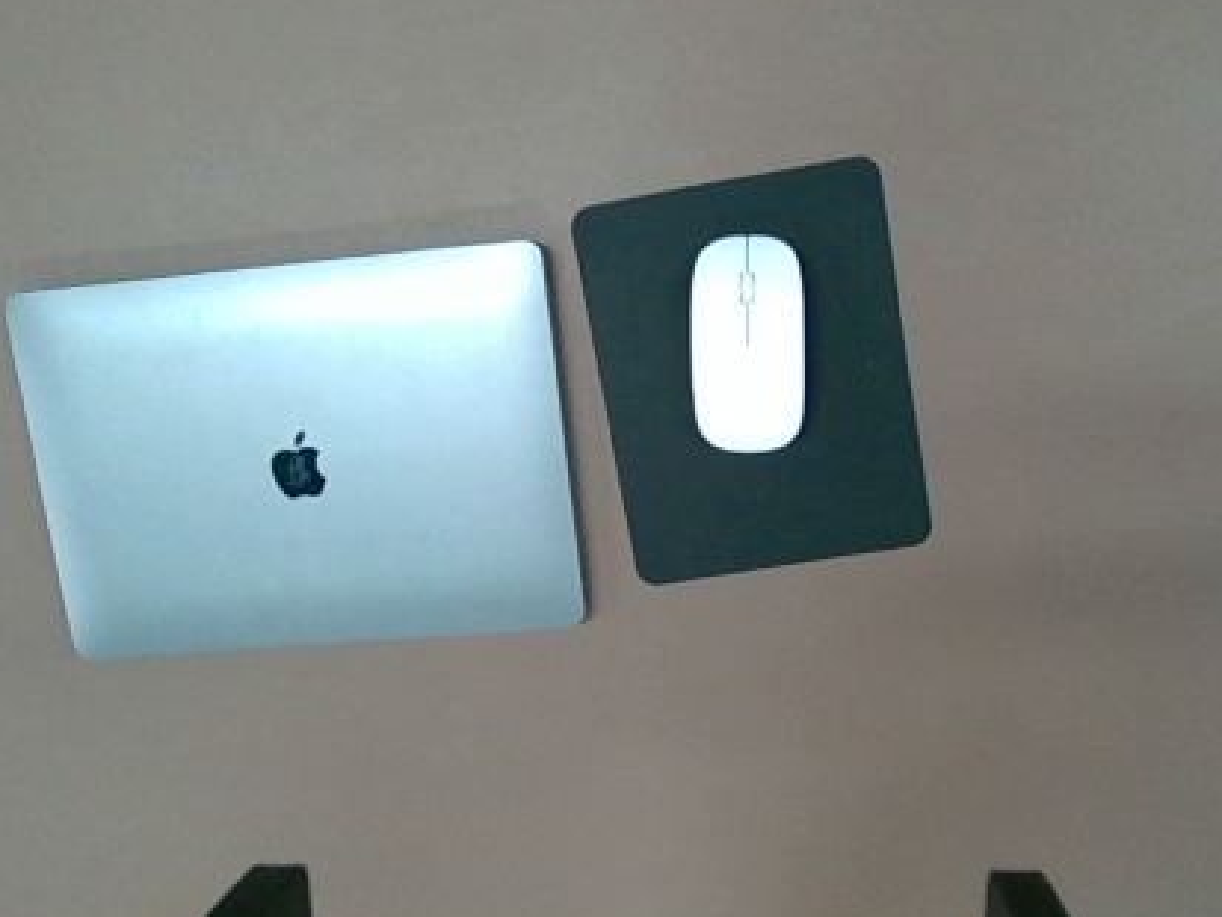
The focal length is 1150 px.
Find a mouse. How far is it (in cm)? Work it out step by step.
Location: (747, 282)
Endpoints: (747, 235), (747, 451)
Size in pixels = 451 - 235 = 216 px
True size ≈ 11.2 cm
Distance = focal length * true size / size in pixels = 1150 * 11.2 / 216 = 59.6 cm
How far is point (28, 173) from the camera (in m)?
0.615
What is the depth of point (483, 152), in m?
0.599
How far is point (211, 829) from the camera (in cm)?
68.0
